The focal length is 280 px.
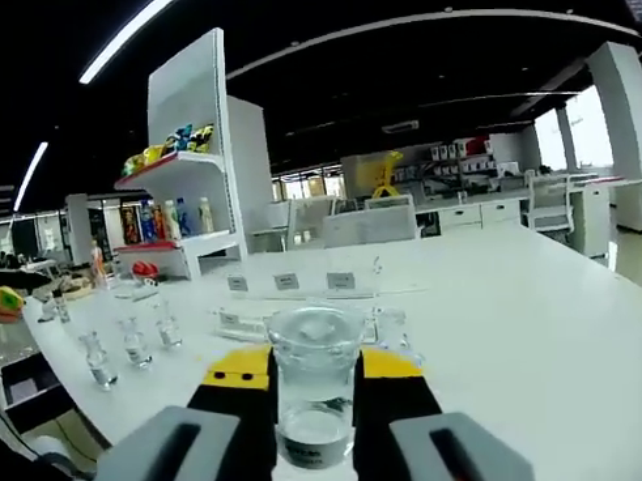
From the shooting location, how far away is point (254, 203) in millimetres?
3487

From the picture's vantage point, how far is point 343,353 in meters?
0.093

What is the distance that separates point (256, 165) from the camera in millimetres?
3651

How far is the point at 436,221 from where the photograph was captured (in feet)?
8.059

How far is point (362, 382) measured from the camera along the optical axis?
8.7 centimetres

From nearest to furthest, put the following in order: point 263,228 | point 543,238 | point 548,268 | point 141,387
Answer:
point 141,387
point 548,268
point 543,238
point 263,228

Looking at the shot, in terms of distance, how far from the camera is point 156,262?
112.8 cm

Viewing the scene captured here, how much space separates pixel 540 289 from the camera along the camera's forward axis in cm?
42.5

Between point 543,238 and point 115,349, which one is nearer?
point 115,349

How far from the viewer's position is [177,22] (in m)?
1.730

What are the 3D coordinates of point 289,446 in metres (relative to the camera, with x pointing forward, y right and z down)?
(0.098, -0.013, 0.093)

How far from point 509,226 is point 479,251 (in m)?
0.396

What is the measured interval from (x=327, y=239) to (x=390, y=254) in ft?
1.486

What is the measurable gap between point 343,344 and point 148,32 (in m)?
3.078

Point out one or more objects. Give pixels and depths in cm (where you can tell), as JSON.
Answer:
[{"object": "white table", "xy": [541, 307], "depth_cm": 36.4}, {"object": "clear glass reagent bottle", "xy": [313, 382]}]

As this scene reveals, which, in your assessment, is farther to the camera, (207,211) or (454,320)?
(207,211)

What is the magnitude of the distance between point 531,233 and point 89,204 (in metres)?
9.099

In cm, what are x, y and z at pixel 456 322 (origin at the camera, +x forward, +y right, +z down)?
(42.4, 23.4, 14.6)
